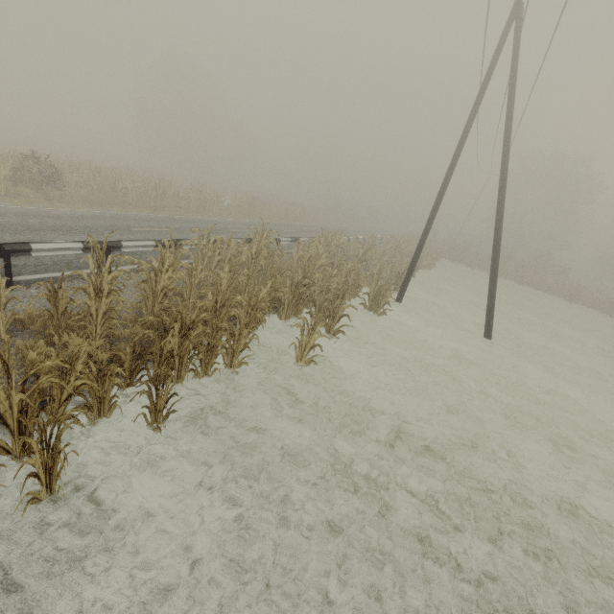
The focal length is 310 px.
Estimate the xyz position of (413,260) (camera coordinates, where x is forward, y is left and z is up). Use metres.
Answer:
(13.17, -4.55, 2.00)

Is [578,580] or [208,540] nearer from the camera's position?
[208,540]

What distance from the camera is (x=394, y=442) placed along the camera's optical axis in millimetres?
5887

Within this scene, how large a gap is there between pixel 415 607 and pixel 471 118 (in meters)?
13.7

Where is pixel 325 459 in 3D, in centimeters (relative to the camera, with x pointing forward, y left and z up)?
(509, -31, -252)

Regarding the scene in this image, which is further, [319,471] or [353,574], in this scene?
[319,471]

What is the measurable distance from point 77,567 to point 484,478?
612cm

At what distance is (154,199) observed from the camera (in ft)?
64.5

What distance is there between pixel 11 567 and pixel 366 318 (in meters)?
10.5

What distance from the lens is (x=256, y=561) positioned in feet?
11.4

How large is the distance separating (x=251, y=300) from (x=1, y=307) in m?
4.12

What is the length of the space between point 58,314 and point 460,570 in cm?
699

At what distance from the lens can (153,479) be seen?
4.03 m

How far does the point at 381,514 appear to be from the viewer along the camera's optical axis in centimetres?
443

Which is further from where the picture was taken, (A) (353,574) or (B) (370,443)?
(B) (370,443)

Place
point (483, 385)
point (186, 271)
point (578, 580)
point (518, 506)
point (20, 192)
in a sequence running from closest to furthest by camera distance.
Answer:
point (578, 580), point (518, 506), point (186, 271), point (483, 385), point (20, 192)

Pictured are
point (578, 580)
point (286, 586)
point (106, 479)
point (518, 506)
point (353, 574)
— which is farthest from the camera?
point (518, 506)

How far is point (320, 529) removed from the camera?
4.01m

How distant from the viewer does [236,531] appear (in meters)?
3.71

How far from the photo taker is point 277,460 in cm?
482
